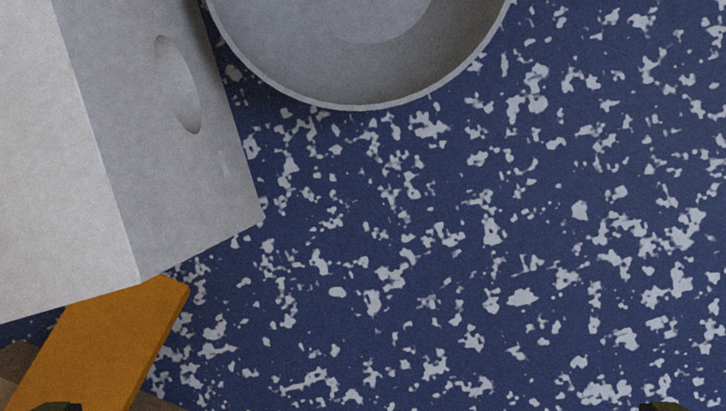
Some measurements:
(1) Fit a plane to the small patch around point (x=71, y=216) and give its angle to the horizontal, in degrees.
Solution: 0°
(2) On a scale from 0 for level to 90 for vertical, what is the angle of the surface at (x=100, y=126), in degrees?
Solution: 90°
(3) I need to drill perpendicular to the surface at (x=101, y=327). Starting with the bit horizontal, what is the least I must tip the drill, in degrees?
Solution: 56°
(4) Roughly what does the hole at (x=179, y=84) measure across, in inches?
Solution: 1.4 inches
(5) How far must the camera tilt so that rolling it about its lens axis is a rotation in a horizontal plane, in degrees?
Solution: 8°
